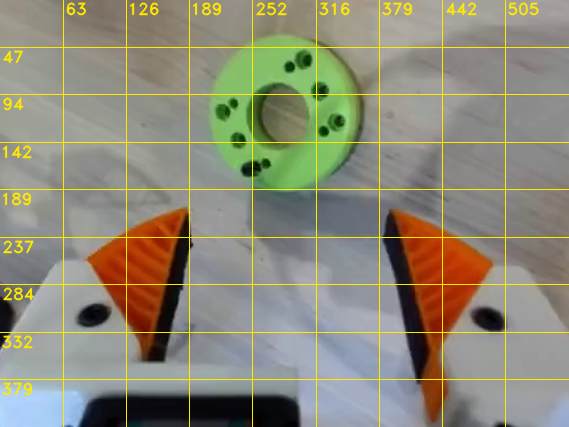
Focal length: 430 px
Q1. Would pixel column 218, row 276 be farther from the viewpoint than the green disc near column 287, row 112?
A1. Yep

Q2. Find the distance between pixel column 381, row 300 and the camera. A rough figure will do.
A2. About 28 cm

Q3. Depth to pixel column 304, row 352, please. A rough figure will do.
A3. About 31 cm

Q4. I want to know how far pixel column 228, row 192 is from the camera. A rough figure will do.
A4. About 29 cm

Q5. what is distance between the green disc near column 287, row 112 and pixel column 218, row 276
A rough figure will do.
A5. About 13 cm

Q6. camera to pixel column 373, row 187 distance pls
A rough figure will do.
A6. About 26 cm

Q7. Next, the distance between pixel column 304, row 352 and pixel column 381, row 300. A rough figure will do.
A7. About 7 cm

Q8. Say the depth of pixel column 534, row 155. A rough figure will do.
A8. About 23 cm

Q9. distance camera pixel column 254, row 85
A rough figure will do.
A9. About 25 cm

